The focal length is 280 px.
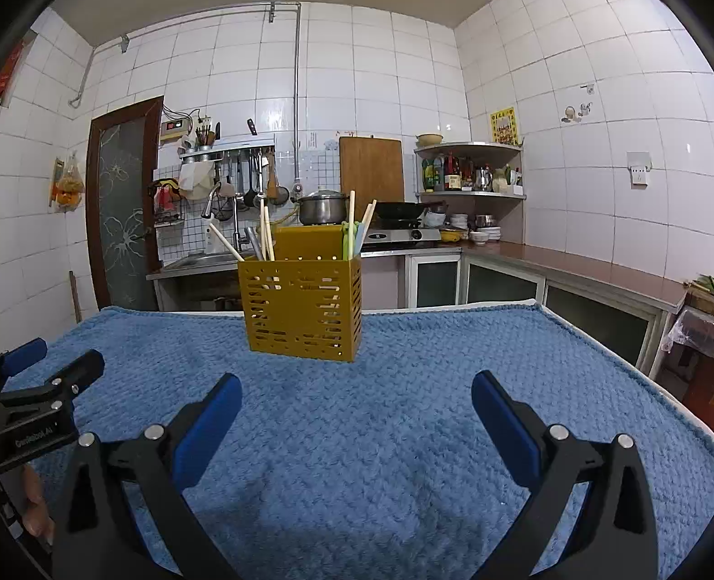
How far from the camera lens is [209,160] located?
4.249 feet

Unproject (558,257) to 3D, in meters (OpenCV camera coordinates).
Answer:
(0.925, -0.149, 1.041)

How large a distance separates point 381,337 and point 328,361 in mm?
97

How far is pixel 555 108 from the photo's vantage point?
1040 millimetres

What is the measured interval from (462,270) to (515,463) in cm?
137.6

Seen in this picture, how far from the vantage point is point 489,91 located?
148.6 centimetres

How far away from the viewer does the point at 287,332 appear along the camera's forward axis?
346mm

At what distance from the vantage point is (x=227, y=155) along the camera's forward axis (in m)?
1.37

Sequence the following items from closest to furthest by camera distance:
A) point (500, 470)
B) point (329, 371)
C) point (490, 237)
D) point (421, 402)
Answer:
point (500, 470) < point (421, 402) < point (329, 371) < point (490, 237)

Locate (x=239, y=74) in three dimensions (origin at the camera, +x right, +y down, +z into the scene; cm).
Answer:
(-74.9, -138.9, 128.4)

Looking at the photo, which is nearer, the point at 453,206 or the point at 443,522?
the point at 443,522

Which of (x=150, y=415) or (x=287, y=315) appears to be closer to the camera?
(x=150, y=415)

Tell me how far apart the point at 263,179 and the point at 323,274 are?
4.567 ft

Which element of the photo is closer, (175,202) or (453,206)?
(175,202)

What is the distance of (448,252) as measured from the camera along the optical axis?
52.01 inches

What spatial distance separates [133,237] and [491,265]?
206.6cm

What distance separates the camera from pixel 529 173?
1378 millimetres

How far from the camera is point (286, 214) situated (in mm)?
1583

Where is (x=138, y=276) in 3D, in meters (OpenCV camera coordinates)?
(-1.438, -0.091, 1.427)

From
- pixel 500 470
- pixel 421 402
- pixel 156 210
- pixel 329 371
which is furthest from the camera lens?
pixel 156 210

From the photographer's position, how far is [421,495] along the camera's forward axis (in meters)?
0.15

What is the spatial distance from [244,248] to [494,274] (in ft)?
4.22

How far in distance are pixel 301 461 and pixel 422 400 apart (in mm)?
132
